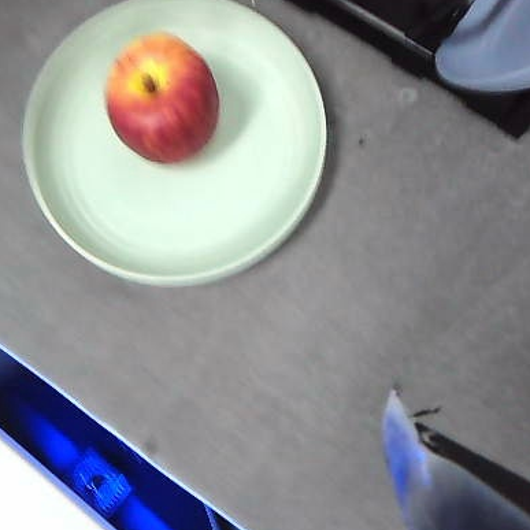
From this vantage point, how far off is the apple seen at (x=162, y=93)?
14.4in
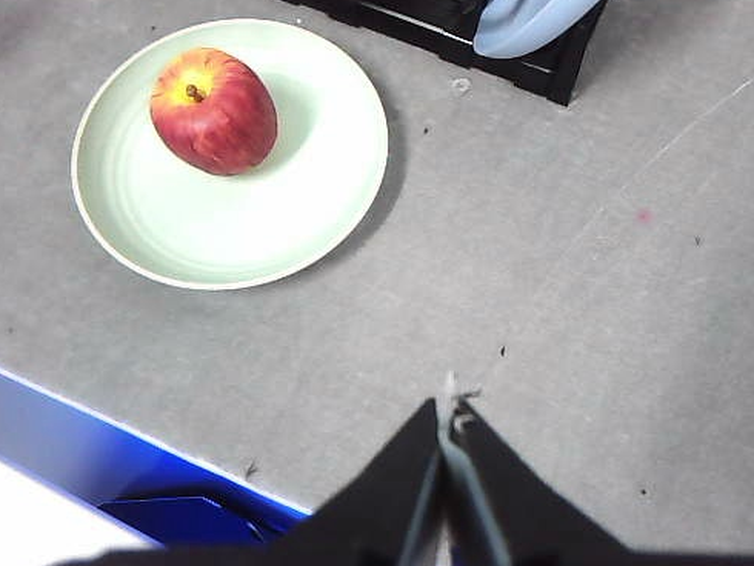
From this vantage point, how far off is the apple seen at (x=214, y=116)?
15.9in
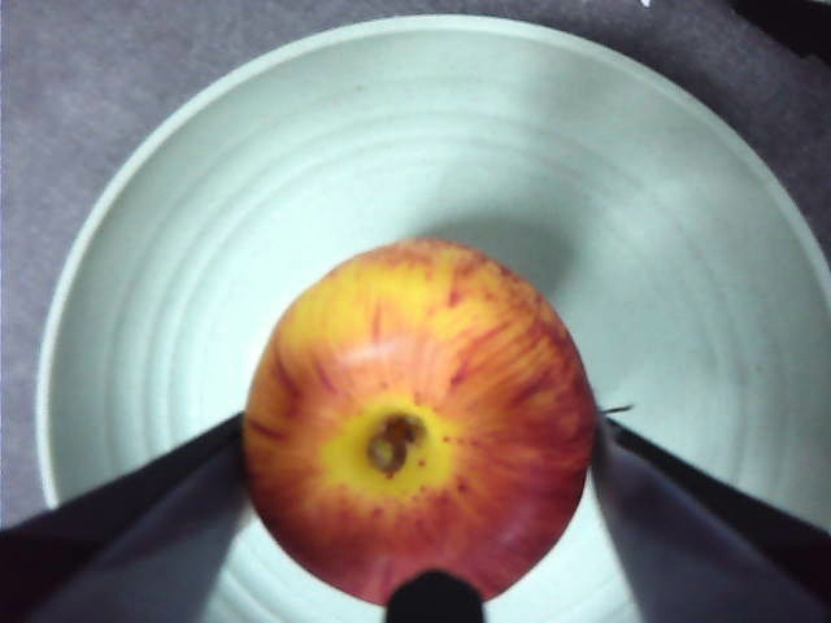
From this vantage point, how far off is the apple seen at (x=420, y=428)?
3.8in
